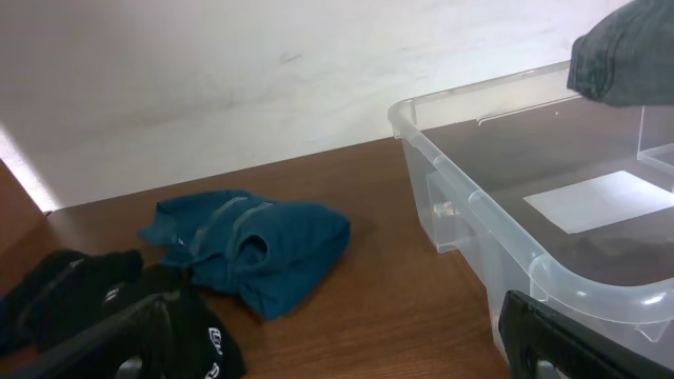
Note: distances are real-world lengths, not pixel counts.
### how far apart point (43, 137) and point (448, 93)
66.5 centimetres

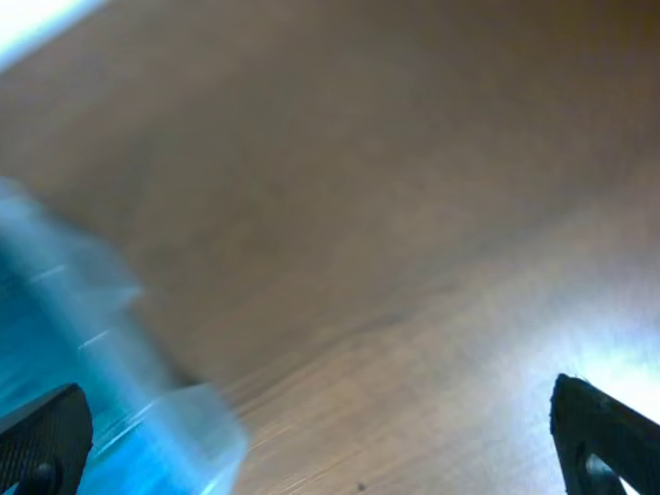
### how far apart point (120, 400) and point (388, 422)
23.5 centimetres

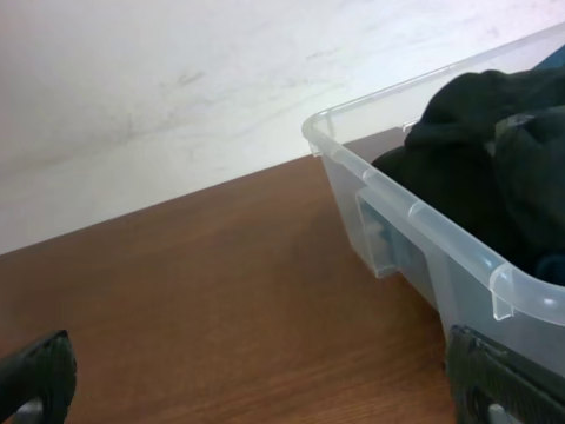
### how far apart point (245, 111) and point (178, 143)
11.5 centimetres

